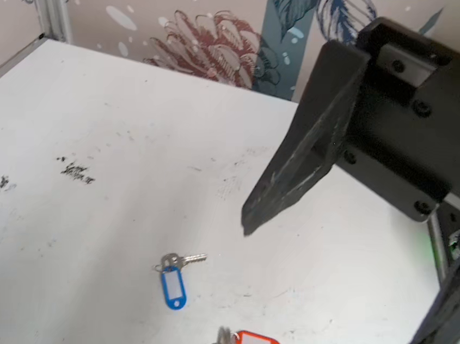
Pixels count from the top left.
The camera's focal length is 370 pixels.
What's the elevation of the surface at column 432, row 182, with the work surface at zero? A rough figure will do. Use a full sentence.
The surface at column 432, row 182 is 11 inches above the work surface.
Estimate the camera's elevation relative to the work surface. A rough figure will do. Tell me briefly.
The camera is 15 inches above the work surface.
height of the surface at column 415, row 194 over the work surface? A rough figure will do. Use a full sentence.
The surface at column 415, row 194 is 10 inches above the work surface.
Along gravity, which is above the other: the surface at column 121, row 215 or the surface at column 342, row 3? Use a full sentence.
The one that's higher is the surface at column 342, row 3.
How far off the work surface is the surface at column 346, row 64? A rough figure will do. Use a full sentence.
The surface at column 346, row 64 is 12 inches above the work surface.
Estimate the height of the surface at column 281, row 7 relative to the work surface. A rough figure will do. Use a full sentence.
Measured up from the work surface, the surface at column 281, row 7 is at 5 inches.
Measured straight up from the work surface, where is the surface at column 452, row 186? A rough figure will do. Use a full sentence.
The surface at column 452, row 186 is 11 inches above the work surface.
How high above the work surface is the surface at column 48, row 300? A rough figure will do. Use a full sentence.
The surface at column 48, row 300 is 0 inches above the work surface.
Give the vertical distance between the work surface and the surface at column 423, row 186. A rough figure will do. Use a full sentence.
Relative to the work surface, the height of the surface at column 423, row 186 is 11 inches.
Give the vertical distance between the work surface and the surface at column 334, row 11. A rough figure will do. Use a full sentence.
Relative to the work surface, the height of the surface at column 334, row 11 is 6 inches.
